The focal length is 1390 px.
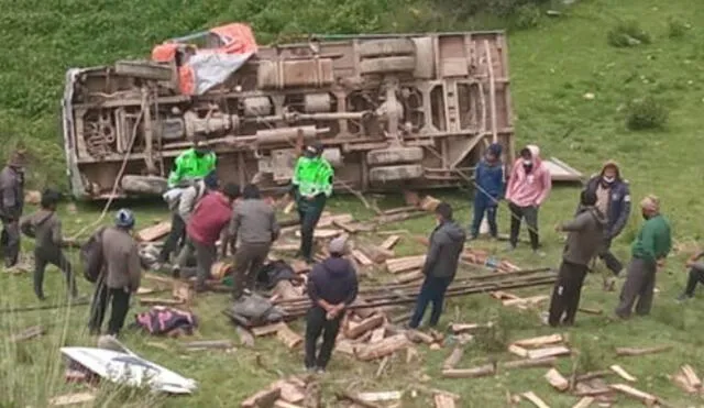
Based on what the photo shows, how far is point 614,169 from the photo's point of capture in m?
18.8

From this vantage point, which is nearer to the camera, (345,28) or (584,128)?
(584,128)

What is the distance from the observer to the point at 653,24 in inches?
1377

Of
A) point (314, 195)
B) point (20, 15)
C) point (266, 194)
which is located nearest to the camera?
point (314, 195)

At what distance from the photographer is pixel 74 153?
22438 mm

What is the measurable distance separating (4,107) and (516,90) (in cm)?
1090

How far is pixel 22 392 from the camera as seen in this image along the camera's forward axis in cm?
1284

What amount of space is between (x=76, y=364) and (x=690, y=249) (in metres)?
10.4

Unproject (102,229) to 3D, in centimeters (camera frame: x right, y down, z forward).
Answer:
(-290, 29, 1625)

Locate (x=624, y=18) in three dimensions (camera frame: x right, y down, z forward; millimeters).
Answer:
(6875, -4694, 35219)

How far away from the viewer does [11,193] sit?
62.6 ft

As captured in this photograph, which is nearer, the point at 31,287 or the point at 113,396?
the point at 113,396

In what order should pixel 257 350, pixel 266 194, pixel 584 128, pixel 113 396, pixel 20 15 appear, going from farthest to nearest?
pixel 20 15 → pixel 584 128 → pixel 266 194 → pixel 257 350 → pixel 113 396

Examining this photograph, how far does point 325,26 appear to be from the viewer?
33.8 meters

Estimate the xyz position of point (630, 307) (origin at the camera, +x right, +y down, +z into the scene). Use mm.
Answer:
(3543, 1314, 17719)

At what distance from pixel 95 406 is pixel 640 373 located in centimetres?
637

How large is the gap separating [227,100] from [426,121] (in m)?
3.39

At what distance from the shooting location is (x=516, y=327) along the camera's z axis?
17156mm

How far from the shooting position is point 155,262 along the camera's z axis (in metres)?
19.4

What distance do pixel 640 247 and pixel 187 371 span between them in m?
5.84

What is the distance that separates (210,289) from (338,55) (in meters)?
6.32

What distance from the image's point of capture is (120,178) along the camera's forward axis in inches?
894

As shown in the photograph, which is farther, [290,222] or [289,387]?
[290,222]
